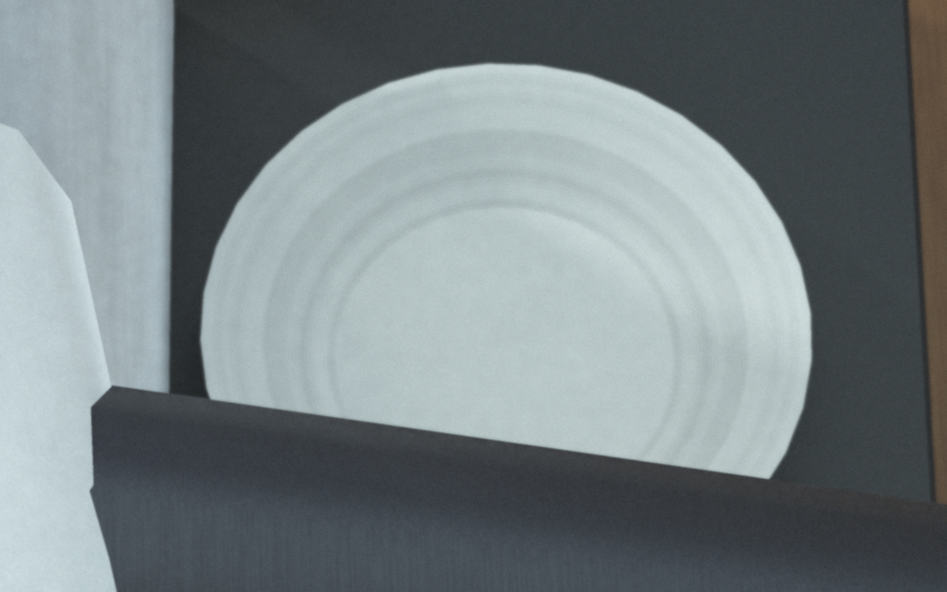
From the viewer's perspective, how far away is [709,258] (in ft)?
3.066

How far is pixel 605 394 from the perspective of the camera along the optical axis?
3.032ft

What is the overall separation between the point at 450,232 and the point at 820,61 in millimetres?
123

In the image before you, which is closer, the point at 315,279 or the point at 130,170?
the point at 130,170

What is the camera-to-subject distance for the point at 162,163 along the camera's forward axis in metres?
0.914

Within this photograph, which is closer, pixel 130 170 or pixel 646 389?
pixel 130 170

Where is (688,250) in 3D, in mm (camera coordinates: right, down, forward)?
(60, -13, 938)

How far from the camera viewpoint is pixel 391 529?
18.33 inches

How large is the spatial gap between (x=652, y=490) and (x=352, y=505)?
0.051 m

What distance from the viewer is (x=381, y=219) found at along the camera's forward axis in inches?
37.15

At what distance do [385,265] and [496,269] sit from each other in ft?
0.101

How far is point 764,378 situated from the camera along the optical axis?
912 millimetres

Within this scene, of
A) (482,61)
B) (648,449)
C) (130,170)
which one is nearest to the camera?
(130,170)

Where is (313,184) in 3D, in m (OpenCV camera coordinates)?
(-0.044, -0.031, 0.937)

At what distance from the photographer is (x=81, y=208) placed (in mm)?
647

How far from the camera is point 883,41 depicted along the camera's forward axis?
0.982 m

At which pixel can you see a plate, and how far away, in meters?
(516, 275), 0.940 meters

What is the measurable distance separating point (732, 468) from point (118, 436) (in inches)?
17.87
